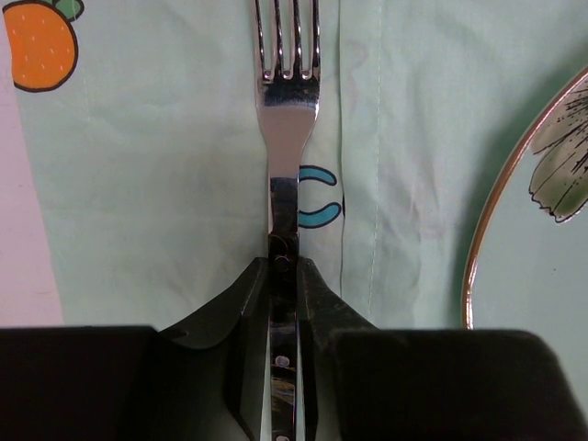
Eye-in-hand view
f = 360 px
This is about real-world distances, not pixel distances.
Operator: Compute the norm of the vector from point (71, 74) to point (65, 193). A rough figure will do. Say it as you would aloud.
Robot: five centimetres
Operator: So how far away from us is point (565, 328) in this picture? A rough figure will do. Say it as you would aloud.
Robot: fourteen centimetres
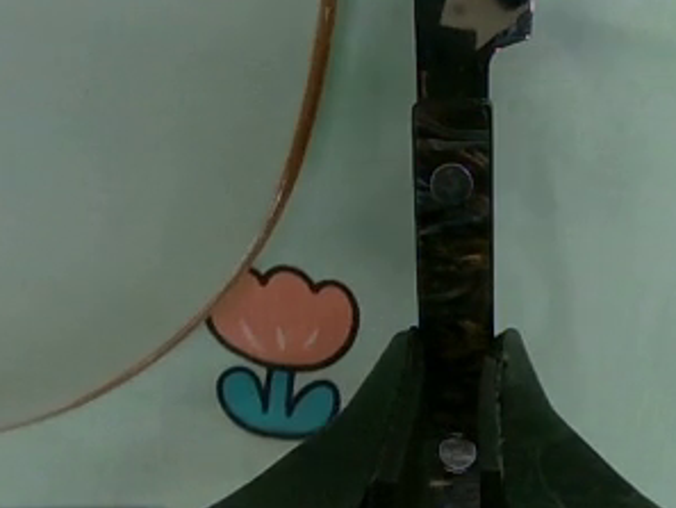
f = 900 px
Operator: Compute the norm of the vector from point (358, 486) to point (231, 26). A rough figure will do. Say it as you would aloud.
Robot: eleven centimetres
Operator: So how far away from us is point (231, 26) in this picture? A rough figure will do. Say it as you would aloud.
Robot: seventeen centimetres
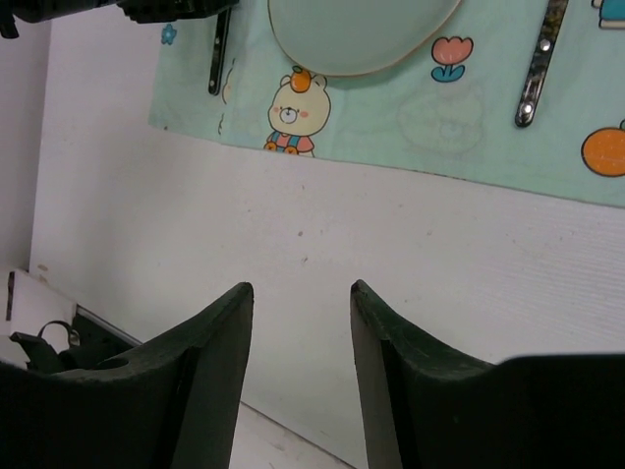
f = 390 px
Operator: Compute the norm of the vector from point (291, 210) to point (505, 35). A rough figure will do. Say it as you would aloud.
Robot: twenty-four centimetres
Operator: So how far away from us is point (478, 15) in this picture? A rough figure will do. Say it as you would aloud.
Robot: thirty centimetres
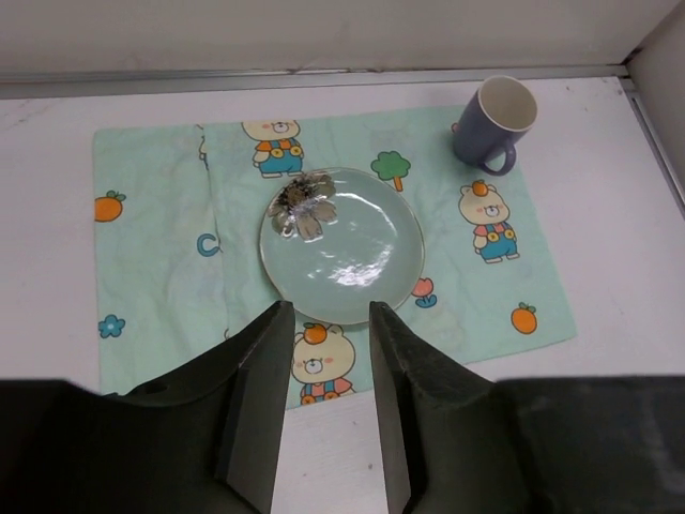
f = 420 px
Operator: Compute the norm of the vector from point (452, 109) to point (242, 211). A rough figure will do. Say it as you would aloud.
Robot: thirty-five centimetres
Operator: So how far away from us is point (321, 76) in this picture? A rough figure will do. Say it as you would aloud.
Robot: sixty centimetres
